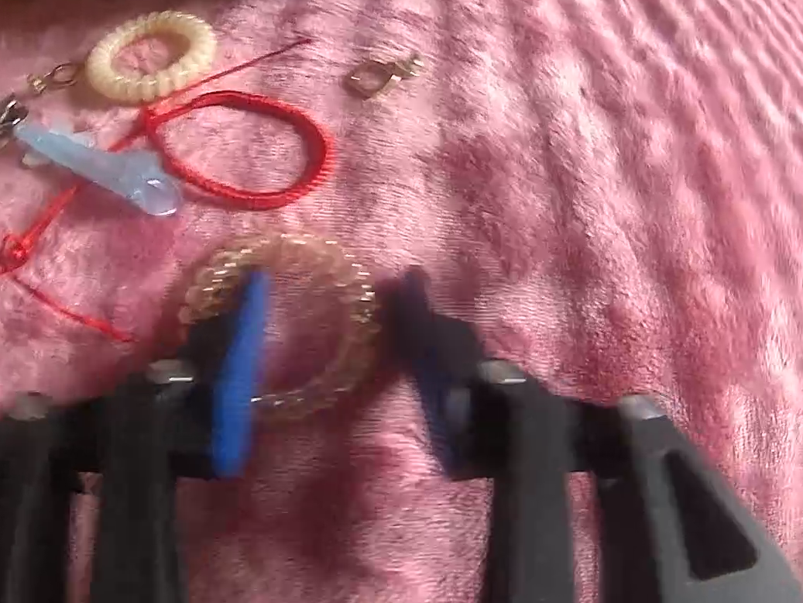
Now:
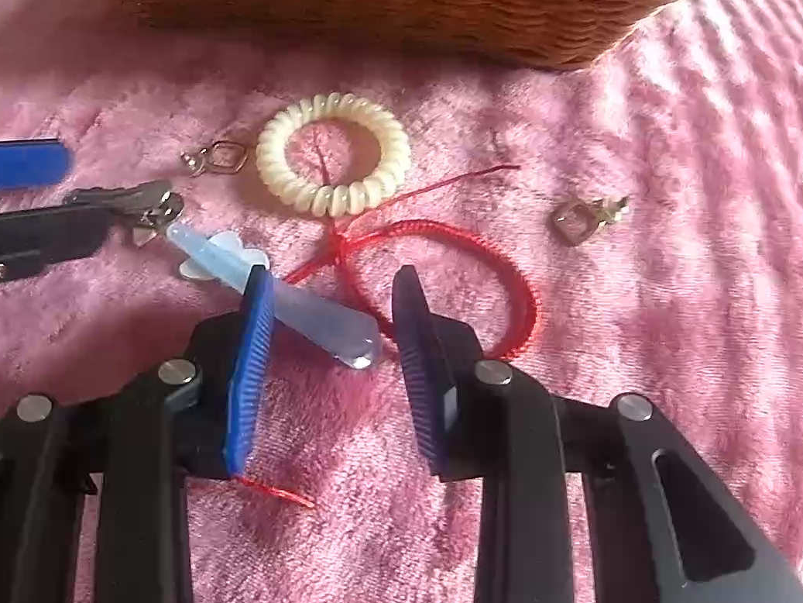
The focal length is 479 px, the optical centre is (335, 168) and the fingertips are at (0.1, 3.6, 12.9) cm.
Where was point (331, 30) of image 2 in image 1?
out of view
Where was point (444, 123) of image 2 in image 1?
[250, 22]
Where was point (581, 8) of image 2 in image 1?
out of view
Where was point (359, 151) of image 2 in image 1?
[173, 52]
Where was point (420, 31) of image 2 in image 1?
out of view
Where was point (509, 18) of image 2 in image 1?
out of view
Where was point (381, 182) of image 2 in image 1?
[186, 68]
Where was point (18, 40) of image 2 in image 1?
out of view
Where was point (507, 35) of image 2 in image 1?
out of view
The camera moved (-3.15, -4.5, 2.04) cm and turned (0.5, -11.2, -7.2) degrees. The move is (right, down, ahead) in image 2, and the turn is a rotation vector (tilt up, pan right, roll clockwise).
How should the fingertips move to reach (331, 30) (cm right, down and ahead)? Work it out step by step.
Match in image 1: out of view, so can't triangulate
Estimated depth ≈ 20.9 cm
Right of the camera ≈ -0.2 cm
Down from the camera ≈ -6.2 cm
Offset = (right, down, depth) - fingertips = (-0.2, -6.2, 20.9) - (0.1, 3.6, 12.9) = (-0.3, -9.8, 8.0) cm
Between the fingers? no
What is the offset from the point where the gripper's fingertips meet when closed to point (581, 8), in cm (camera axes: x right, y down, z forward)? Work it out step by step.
Match in image 1: out of view, so can't triangulate
Estimated depth ≈ 15.0 cm
Right of the camera ≈ 8.9 cm
Down from the camera ≈ -5.8 cm
Offset = (right, down, depth) - fingertips = (8.9, -5.8, 15.0) - (0.1, 3.6, 12.9) = (8.8, -9.4, 2.1) cm
Between the fingers? no
